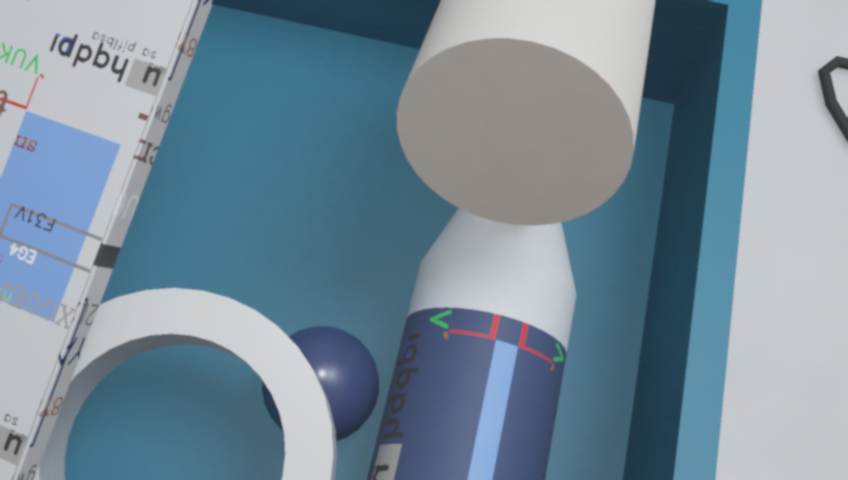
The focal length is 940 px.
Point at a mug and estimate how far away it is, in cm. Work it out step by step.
Position in the image: (527, 105)
Edges: (397, 113), (638, 113)
Size in pixels = 638 − 397 = 241 px
Actual size ≈ 6.7 cm
Depth = focal length × actual size ÷ size in pixels = 940 × 6.7 ÷ 241 = 26.1 cm
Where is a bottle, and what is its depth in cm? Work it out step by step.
Position in the image: (480, 356)
Edges: (401, 340), (563, 367)
Size in pixels = √((563 − 401)² + (367 − 340)²) = 164 px
Actual size ≈ 5.7 cm
Depth = focal length × actual size ÷ size in pixels = 940 × 5.7 ÷ 164 = 32.7 cm
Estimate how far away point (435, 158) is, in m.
0.277
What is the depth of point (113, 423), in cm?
35.8
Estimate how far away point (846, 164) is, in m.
0.422
